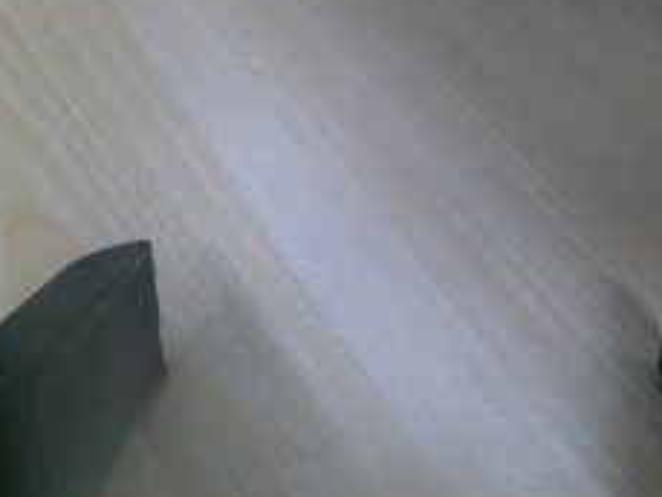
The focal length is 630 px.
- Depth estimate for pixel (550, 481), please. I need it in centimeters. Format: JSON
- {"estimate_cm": 9.2}
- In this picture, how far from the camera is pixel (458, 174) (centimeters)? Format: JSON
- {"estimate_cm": 11.7}
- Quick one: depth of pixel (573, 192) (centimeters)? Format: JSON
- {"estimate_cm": 11.4}
